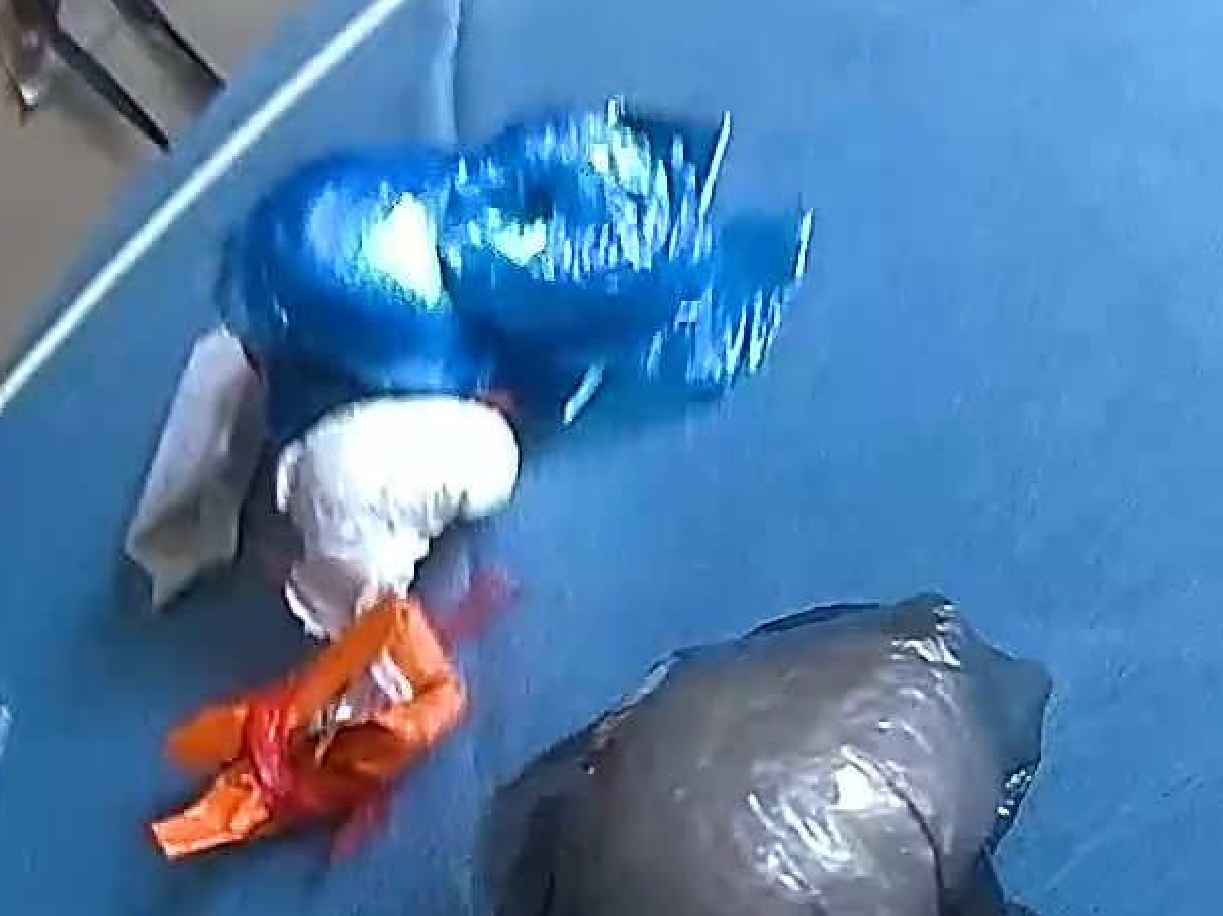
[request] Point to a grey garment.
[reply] This image doesn't seem to have a grey garment in it.
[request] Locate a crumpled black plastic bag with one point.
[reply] (781, 898)
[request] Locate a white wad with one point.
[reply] (397, 494)
